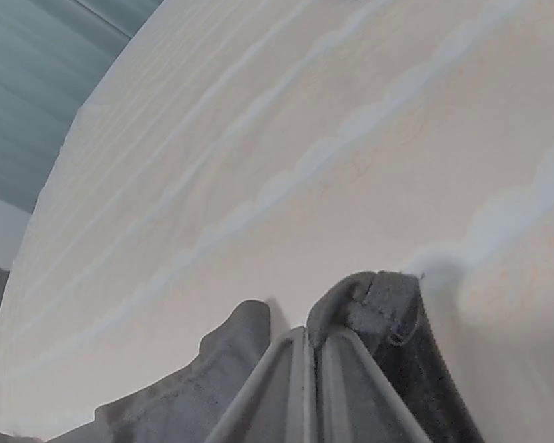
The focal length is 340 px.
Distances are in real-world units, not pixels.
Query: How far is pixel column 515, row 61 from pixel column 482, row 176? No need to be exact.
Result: 50 mm
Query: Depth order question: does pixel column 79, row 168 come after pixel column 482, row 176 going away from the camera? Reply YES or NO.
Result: YES
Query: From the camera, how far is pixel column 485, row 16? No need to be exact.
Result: 119 mm
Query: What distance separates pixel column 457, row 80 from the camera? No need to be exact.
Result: 122 mm
